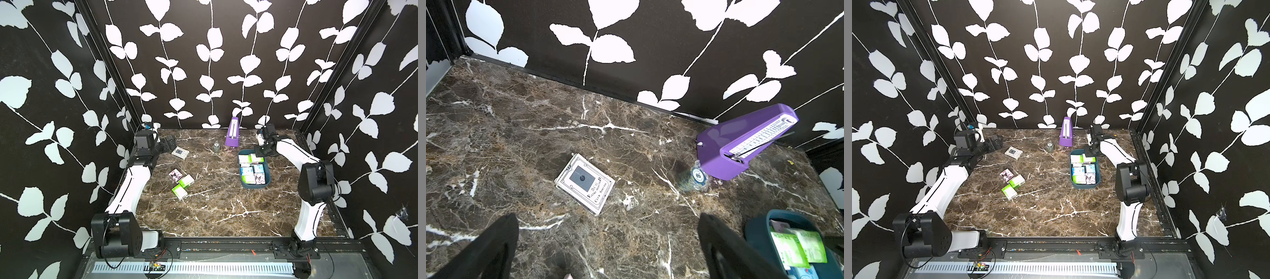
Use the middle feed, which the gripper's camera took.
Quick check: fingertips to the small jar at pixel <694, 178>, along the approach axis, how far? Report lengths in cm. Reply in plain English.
In the gripper's forward direction, the gap from the tips to the small jar at pixel <694, 178> measures 22.0 centimetres.
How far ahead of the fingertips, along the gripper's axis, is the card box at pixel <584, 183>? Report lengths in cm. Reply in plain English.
Along the tool axis, the card box at pixel <584, 183> sits beyond the tool tip by 18.0 centimetres.
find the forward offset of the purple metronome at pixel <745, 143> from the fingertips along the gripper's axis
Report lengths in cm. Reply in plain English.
The forward offset of the purple metronome at pixel <745, 143> from the gripper's fingertips along the gripper's axis is 26.6 centimetres.
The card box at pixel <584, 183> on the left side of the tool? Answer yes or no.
Yes.
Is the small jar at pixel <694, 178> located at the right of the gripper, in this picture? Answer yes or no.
Yes.
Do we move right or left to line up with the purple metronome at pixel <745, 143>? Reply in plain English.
To reach the purple metronome at pixel <745, 143>, the hand has to go right.
